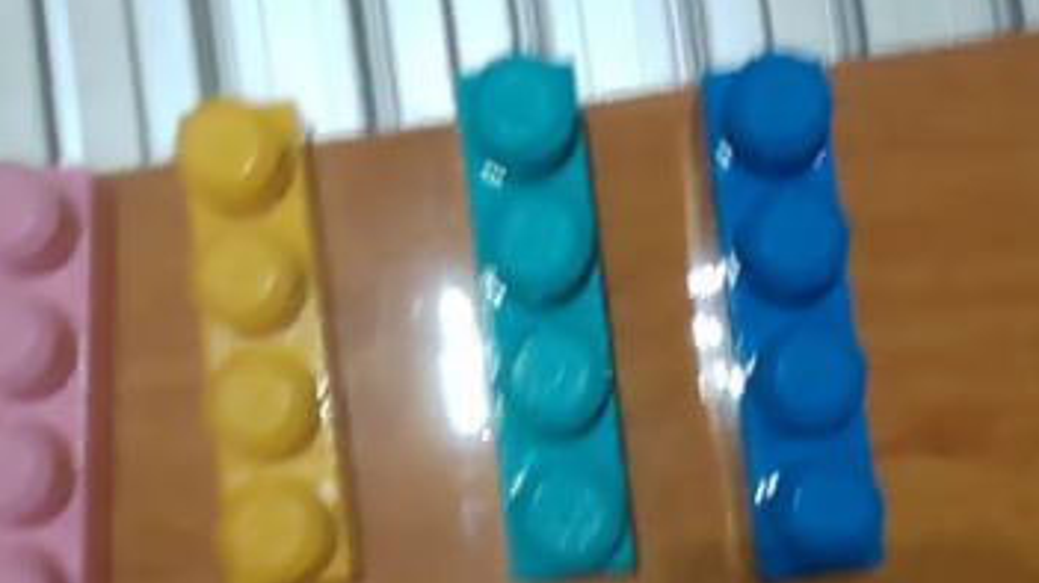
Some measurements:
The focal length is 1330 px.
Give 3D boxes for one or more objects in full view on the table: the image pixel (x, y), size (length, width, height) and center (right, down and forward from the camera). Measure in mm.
blue toy brick: [815, 492], [125, 30, 55], [67, 10, 343] mm

